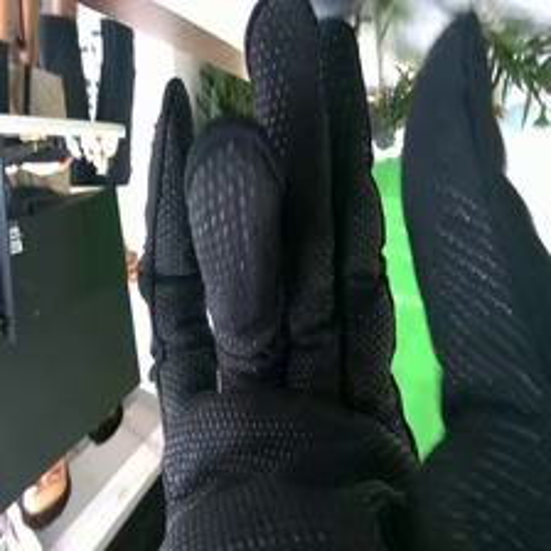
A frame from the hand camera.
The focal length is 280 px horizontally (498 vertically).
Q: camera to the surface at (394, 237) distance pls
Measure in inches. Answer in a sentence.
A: Looking through the camera, the surface at (394, 237) is about 49.0 inches away.
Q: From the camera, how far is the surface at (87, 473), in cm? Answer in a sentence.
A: From the viewpoint of this photo, the surface at (87, 473) is 252.7 centimetres away.
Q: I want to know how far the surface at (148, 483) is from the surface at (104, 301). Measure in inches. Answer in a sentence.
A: As the crow flies, the surface at (148, 483) to the surface at (104, 301) is 89.8 inches.
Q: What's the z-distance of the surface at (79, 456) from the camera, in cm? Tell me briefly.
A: The depth of the surface at (79, 456) is 261.9 centimetres.
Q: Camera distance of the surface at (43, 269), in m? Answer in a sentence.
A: From the lens, the surface at (43, 269) is about 0.632 metres away.
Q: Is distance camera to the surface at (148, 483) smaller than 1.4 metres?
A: No.
